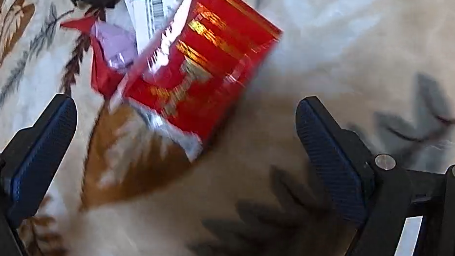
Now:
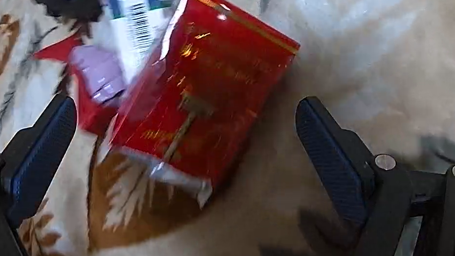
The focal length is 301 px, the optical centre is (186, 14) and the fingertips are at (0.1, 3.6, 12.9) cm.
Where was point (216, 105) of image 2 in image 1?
[211, 73]
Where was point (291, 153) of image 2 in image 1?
[269, 116]
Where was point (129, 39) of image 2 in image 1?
[145, 16]
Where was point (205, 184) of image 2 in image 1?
[195, 141]
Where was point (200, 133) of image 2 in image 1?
[196, 95]
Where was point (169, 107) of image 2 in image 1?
[173, 71]
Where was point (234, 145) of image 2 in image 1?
[222, 107]
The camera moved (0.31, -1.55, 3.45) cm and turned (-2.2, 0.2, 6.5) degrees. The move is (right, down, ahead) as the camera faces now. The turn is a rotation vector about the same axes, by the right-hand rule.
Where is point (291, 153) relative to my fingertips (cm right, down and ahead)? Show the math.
Same point in image 1: (269, 116)
Lens distortion: too large to triangulate
Estimated depth ≈ 11.4 cm
Right of the camera ≈ 4.5 cm
Down from the camera ≈ 6.0 cm
From the fingertips = (right, down, depth) − fingertips = (4.5, 6.0, 11.4) − (0.1, 3.6, 12.9) = (4.4, 2.4, -1.5) cm
Is that point where the fingertips would close? no
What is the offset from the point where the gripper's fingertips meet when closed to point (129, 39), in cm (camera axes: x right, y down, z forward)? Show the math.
Same point in image 1: (145, 16)
Lens distortion: small
Corrected for the turn = (145, 16) rotated by (2.2, -0.2, -6.5) degrees = (144, 9)
Parallax in y = 9 − 39 = -30 px
Pixels from centre = 9 − 14 = -5 px
Depth = (focal length × move down − pixels from centre × move ahead) ÷ parallax = (301 × (-1.55) − (-5) × 3.45) ÷ (-30) = (-466.55 − (-17.25)) ÷ (-30) = -449.3 ÷ (-30) = 15.0 cm
Right of the camera = (x − centre x) × depth ÷ focal length = (129 − 186) × 15.0 ÷ 301 = -2.8 cm
Down from the camera = (y − centre y) × depth ÷ focal length = (39 − 14) × 15.0 ÷ 301 = 1.2 cm
From the fingertips = (right, down, depth) − fingertips = (-2.8, 1.2, 15.0) − (0.1, 3.6, 12.9) = (-2.9, -2.4, 2.1) cm
Is that point where the fingertips would close? no
